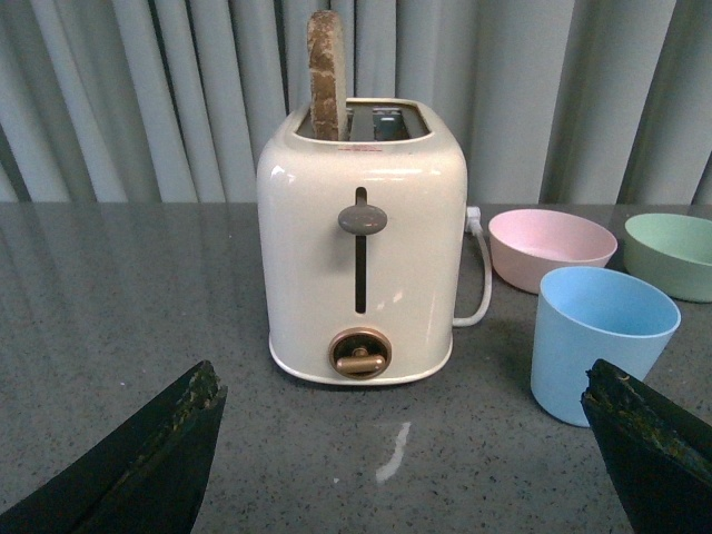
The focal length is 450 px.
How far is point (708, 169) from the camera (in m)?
0.600
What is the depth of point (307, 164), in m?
0.236
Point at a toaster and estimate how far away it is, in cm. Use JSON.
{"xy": [362, 214], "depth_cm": 21.8}
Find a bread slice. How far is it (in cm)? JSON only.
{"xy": [325, 32], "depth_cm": 28.2}
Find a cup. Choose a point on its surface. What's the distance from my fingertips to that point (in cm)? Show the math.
Where the fingertips would meet: pixel (394, 366), depth ≈ 10.2 cm
Cup: pixel (596, 312), depth ≈ 30.3 cm
Ahead = object depth − fingertip depth = 30.3 − 10.2 = 20.1 cm
Right of the fingertips ≈ 15.6 cm
Down from the fingertips ≈ 0.5 cm
Total distance = √(ahead² + right² + down²) = √(20.1² + 15.6² + 0.5²) = 25.4 cm
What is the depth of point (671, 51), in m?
0.535
